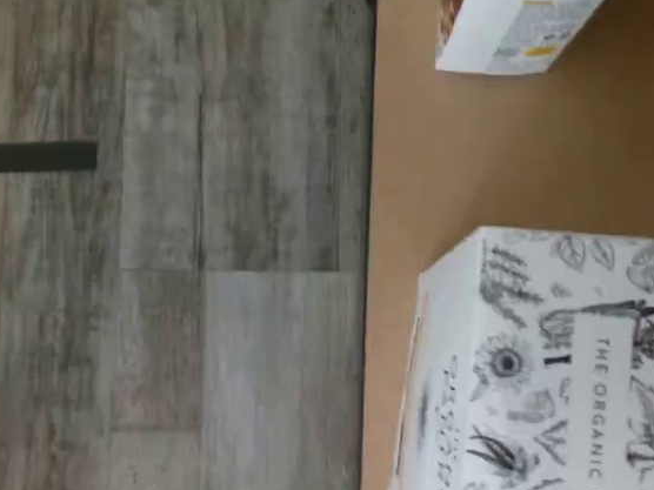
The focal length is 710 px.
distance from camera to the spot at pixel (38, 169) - 0.451 m
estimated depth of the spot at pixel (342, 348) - 0.434 m
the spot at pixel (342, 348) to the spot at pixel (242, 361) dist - 0.062 m
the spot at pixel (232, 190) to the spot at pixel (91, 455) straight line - 0.181 m
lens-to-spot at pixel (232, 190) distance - 0.446 m
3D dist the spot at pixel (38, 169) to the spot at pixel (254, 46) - 0.155 m
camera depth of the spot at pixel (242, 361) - 0.434 m
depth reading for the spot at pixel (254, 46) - 0.457 m
